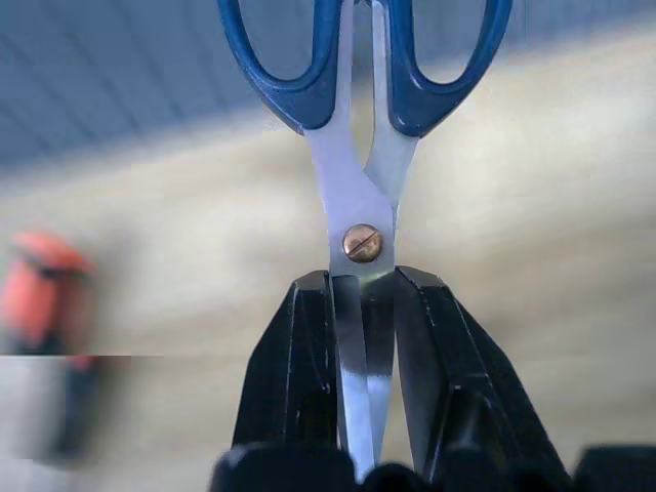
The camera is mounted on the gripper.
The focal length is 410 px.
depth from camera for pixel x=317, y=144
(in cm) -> Roughly 9.2 centimeters
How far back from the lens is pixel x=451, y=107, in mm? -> Roughly 92 millimeters
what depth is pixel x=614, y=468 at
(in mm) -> Roughly 52 millimeters
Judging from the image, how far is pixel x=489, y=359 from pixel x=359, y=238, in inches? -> Roughly 1.6 inches
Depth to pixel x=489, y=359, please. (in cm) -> Roughly 7.0 centimeters
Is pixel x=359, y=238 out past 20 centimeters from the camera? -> No
